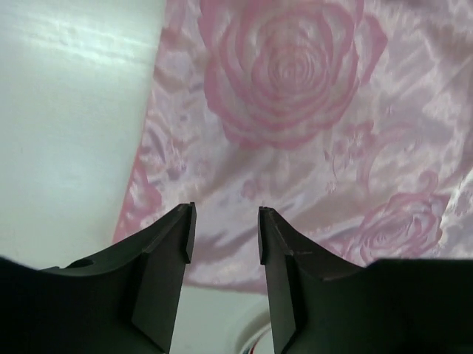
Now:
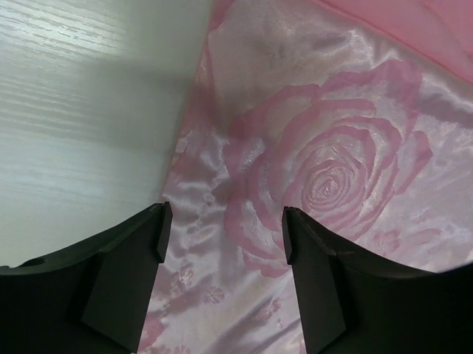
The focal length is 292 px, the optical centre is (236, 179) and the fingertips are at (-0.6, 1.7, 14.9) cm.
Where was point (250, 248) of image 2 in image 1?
[229, 119]
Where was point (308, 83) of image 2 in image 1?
out of view
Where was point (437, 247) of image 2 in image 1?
[413, 144]
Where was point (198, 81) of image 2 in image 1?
out of view
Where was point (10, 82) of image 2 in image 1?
out of view
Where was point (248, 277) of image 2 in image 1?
[228, 148]
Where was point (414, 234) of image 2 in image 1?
[387, 128]
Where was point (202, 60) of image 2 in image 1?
out of view
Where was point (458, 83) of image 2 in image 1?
out of view
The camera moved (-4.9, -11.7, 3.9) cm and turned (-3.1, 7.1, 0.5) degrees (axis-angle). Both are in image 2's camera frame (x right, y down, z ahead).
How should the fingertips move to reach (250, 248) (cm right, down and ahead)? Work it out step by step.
In image 1: (229, 119)
Lens distortion: small
Without the rotation = (229, 119) rotated by (3.1, -7.1, -0.5) degrees = (192, 102)
Shift in y = 102 - 248 = -146 px
Pixels from centre = 102 - 179 = -77 px
Depth = (focal length * move down - pixels from centre * move ahead) / shift = (292 * (-11.7) - (-77) * 3.9) / (-146) = (-3416.4 - (-300.3)) / (-146) = -3116.1 / (-146) = 21.3 cm
Right of the camera = (x - centre x) * depth / focal length = (250 - 236) * 21.3 / 292 = 1.0 cm
Down from the camera = (y - centre y) * depth / focal length = (248 - 179) * 21.3 / 292 = 5.0 cm
Offset = (right, down, depth) - fingertips = (1.0, 5.0, 21.3) - (-0.6, 1.7, 14.9) = (1.6, 3.3, 6.4) cm
Would closing now pinch that exact spot? no
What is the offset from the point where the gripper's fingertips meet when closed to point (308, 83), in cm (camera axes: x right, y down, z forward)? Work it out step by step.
In image 1: out of view, so can't triangulate
Depth ~ 16.8 cm
Right of the camera = (x - centre x) * depth / focal length = (308 - 236) * 16.8 / 292 = 4.1 cm
Down from the camera = (y - centre y) * depth / focal length = (83 - 179) * 16.8 / 292 = -5.5 cm
Offset = (right, down, depth) - fingertips = (4.1, -5.5, 16.8) - (-0.6, 1.7, 14.9) = (4.7, -7.2, 1.9) cm
Would closing now pinch that exact spot? no
